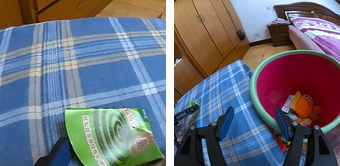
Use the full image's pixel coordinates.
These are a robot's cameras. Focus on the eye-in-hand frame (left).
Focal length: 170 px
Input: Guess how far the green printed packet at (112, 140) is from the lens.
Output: 11.2 centimetres
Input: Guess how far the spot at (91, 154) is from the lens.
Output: 10.7 centimetres
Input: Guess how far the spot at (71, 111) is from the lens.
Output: 13.2 centimetres
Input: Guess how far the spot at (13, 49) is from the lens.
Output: 20.2 centimetres
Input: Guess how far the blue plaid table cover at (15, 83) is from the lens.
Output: 16.7 centimetres
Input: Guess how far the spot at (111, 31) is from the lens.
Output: 21.2 centimetres
